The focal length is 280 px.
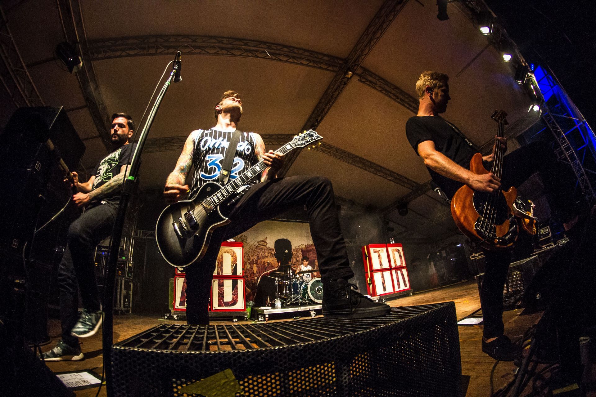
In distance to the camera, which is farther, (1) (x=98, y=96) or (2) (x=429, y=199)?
(2) (x=429, y=199)

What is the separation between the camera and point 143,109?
8070mm

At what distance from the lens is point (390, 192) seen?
13859mm

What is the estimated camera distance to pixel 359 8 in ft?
21.5

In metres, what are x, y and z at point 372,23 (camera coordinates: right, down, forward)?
(1.85, -4.38, 6.95)

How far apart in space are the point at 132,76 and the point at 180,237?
278 inches

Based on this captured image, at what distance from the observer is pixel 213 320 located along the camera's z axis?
6.95 m

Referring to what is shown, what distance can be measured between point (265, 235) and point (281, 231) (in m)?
0.87

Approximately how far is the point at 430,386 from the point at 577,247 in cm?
77

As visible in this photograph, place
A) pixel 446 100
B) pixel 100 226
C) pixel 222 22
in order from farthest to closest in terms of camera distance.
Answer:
pixel 222 22, pixel 446 100, pixel 100 226

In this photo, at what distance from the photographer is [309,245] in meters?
13.9

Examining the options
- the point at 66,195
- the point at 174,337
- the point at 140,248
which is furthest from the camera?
the point at 140,248

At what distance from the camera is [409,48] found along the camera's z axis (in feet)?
23.8

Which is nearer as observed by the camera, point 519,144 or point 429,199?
point 519,144

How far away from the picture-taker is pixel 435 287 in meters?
15.8

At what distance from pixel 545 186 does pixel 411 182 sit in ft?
35.2

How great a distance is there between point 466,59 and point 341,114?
12.4ft

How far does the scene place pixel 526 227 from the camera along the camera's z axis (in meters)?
3.08

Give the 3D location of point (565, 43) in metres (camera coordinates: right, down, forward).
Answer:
(3.55, -2.05, 3.69)

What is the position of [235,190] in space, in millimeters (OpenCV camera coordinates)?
(-477, -60, 2111)

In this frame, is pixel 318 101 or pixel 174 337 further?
pixel 318 101

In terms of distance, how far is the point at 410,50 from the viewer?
732 centimetres

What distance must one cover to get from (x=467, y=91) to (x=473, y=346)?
25.8 ft
